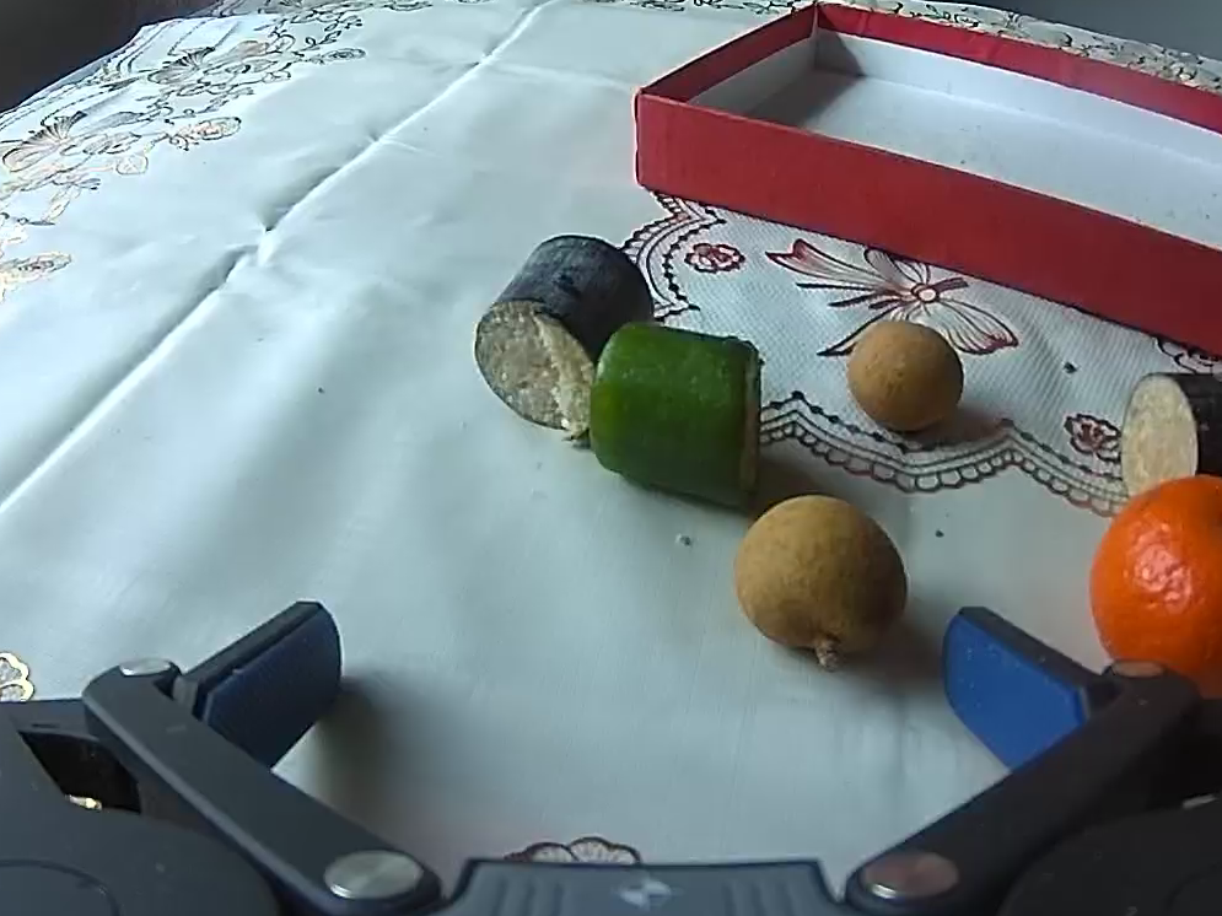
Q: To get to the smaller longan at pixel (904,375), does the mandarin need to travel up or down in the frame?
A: up
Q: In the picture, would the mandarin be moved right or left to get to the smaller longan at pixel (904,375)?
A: left
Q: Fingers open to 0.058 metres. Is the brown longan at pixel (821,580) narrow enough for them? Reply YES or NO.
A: YES
